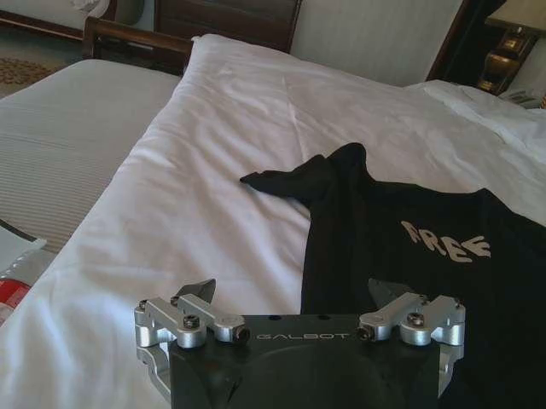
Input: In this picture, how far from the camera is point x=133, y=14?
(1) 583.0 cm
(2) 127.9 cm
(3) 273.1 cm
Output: 3
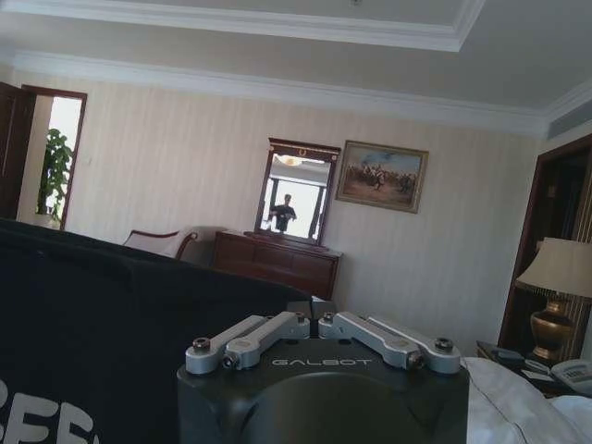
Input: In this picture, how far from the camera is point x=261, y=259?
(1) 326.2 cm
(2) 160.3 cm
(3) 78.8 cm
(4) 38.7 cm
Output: 1
